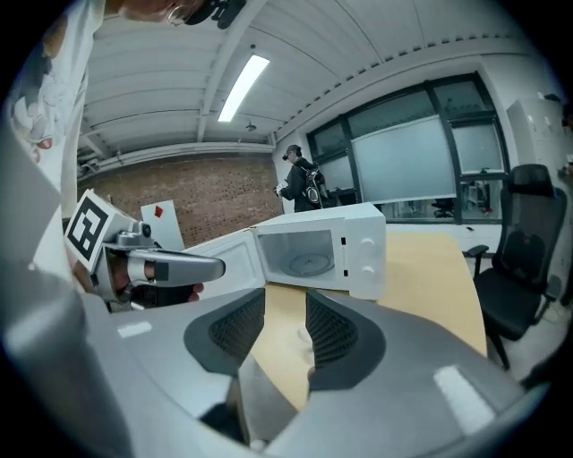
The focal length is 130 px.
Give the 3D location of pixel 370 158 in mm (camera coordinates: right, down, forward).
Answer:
(1433, -1178, 1977)

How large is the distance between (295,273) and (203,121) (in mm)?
2628

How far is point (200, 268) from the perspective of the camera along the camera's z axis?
121 millimetres

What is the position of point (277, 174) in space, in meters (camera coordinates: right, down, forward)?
(-0.245, -1.392, 3.474)

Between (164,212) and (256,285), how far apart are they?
2186 mm

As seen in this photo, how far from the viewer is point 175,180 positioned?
212.3 centimetres

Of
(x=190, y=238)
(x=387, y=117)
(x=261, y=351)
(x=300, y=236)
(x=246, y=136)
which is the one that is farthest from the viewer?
(x=246, y=136)

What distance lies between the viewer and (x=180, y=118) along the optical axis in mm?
1500

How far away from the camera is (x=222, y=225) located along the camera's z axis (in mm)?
2753

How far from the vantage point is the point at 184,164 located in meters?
2.191

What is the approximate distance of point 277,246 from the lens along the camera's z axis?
0.630m

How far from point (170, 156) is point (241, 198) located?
1.738 m

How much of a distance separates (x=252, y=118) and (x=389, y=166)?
2644 mm

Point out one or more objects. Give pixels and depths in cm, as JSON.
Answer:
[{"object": "microwave", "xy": [321, 250], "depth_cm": 62.4}, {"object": "cup", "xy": [303, 336], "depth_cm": 27.3}]

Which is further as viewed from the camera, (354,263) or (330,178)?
(330,178)

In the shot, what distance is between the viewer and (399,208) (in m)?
1.883

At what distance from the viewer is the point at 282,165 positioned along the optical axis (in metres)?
3.250

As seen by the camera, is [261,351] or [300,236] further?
[300,236]
